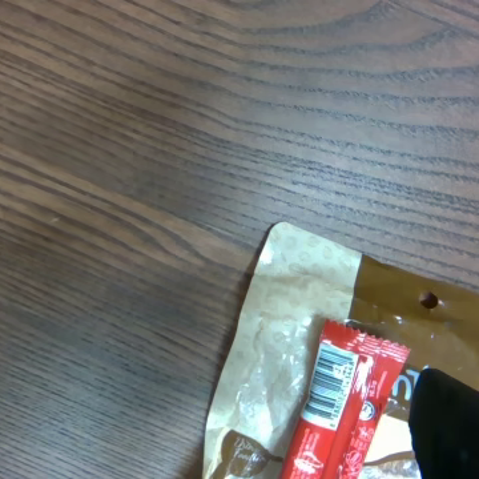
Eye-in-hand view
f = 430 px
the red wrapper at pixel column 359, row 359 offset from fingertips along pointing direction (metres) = 0.062
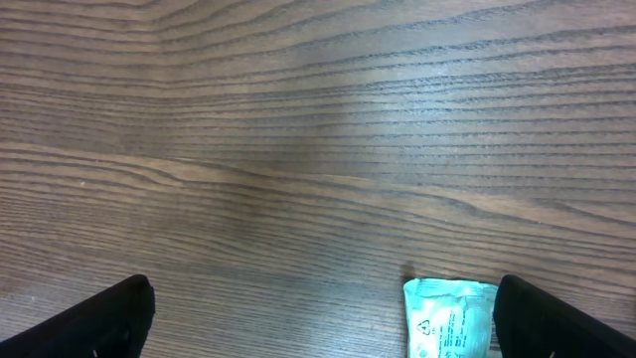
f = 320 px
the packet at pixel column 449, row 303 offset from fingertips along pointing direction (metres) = 0.076
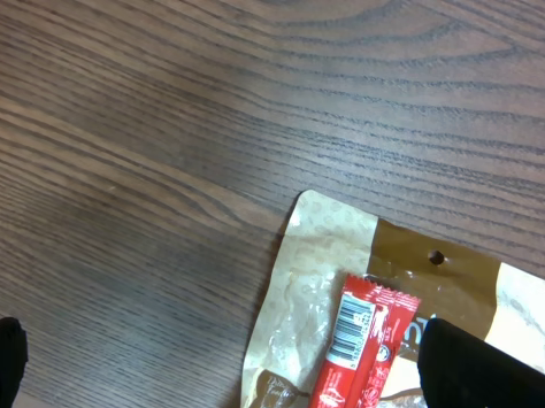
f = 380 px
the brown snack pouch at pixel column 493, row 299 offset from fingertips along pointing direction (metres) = 0.079
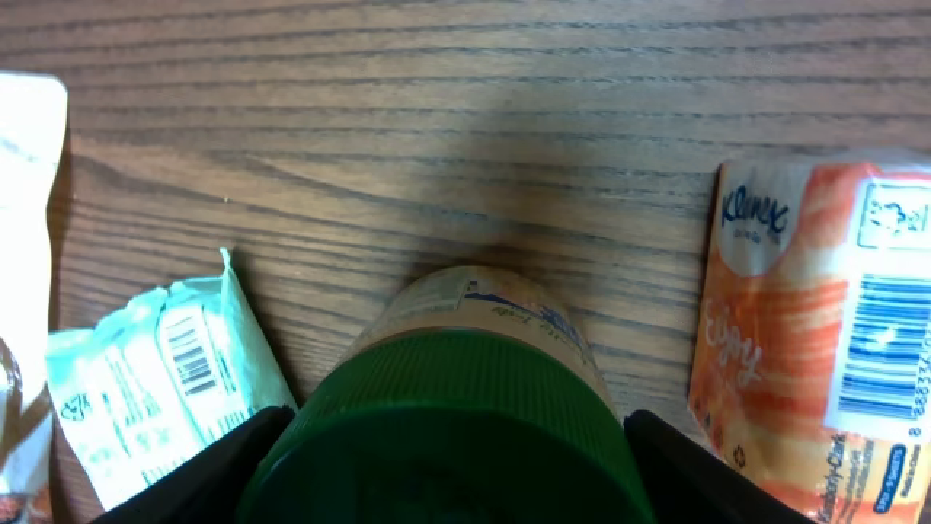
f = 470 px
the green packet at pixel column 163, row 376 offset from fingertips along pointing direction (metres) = 0.047
